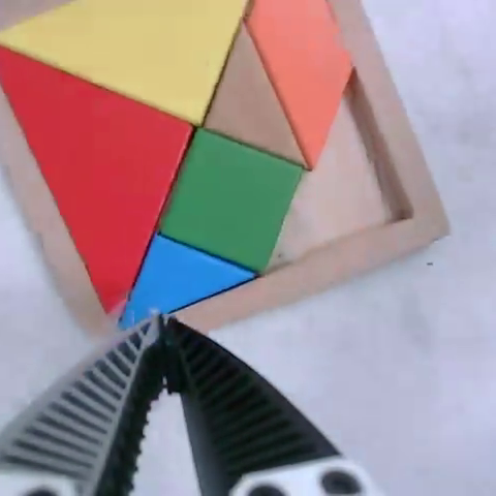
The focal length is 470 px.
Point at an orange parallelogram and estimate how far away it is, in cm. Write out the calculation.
Pixel: (301, 62)
Edges: (273, 88), (347, 56)
Size in the image = sqrt((347 - 273)^2 + (88 - 56)^2) = 81 px
True size ≈ 2.4 cm
Depth = focal length * true size / size in the image = 470 * 2.4 / 81 = 13.9 cm
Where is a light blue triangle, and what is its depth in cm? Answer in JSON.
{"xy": [177, 280], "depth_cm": 14.9}
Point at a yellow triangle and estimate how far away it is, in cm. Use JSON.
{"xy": [131, 47], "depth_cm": 14.2}
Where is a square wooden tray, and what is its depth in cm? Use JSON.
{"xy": [358, 259], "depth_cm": 14.9}
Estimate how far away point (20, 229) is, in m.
0.157
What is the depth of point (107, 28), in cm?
14.2
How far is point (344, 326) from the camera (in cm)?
15.8
